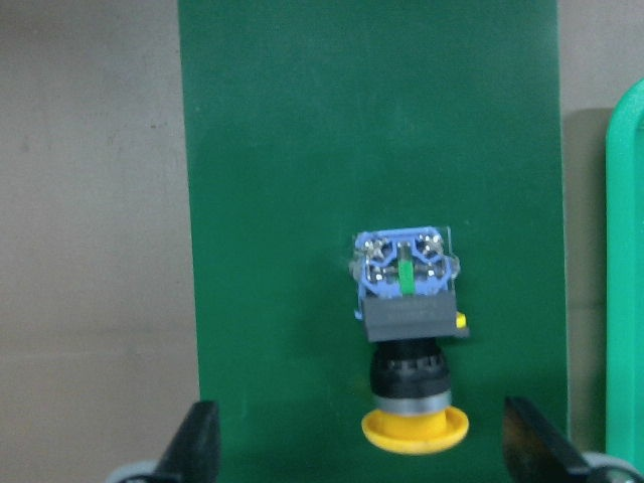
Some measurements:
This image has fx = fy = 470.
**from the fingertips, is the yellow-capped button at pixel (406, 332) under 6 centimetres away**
yep

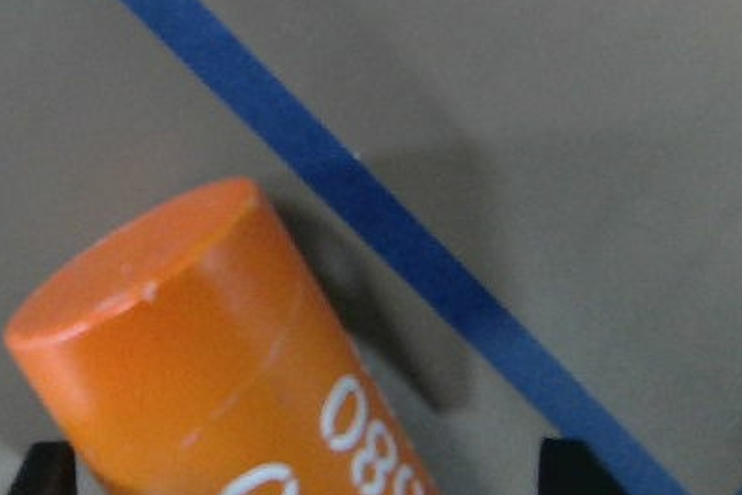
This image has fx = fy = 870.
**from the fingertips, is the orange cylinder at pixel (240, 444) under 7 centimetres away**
yep

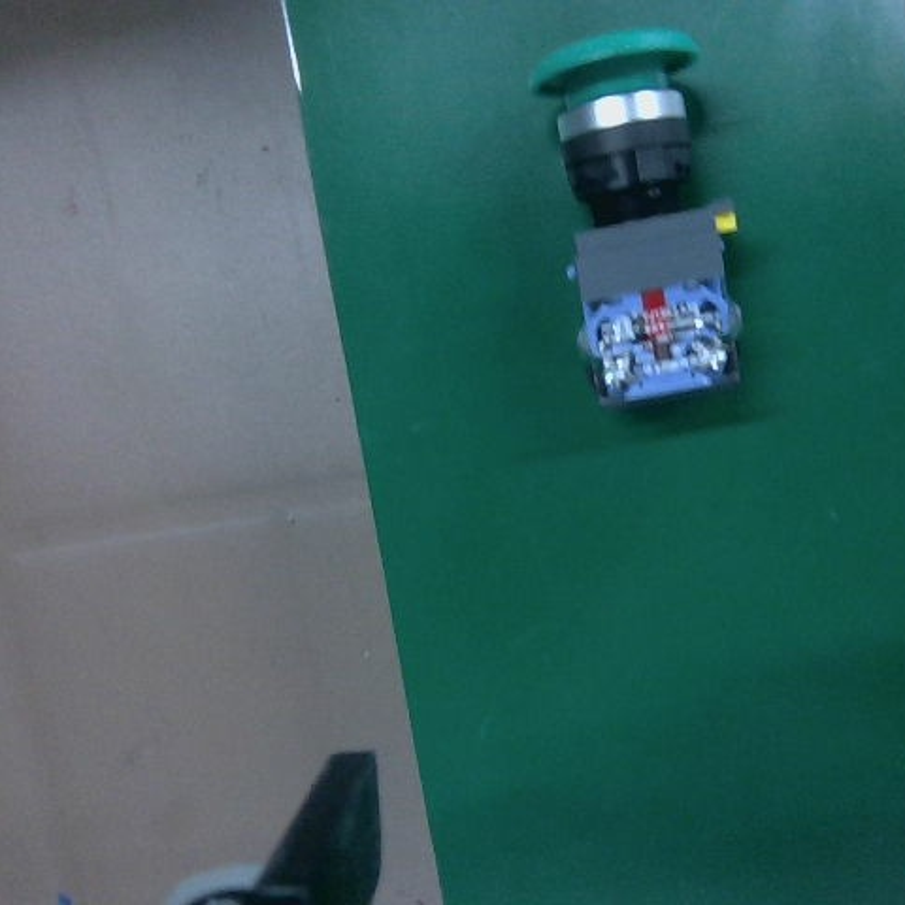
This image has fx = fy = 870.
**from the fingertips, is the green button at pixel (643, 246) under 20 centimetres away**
yep

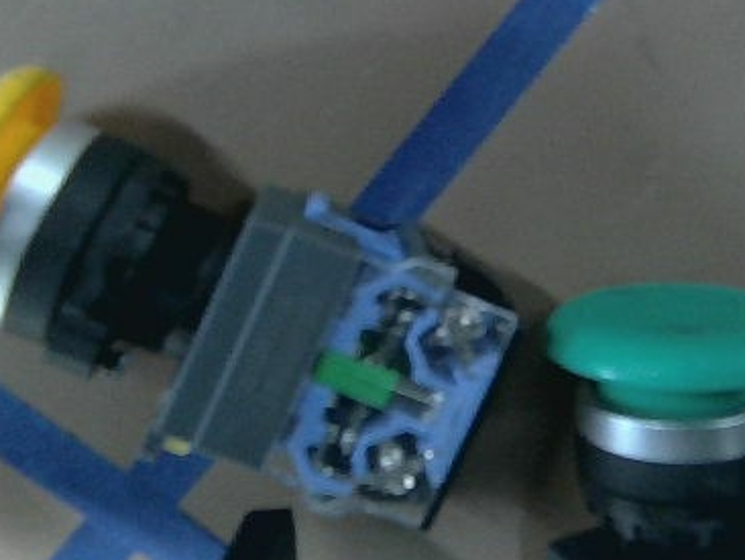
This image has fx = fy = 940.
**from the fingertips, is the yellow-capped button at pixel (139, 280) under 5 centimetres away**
nope

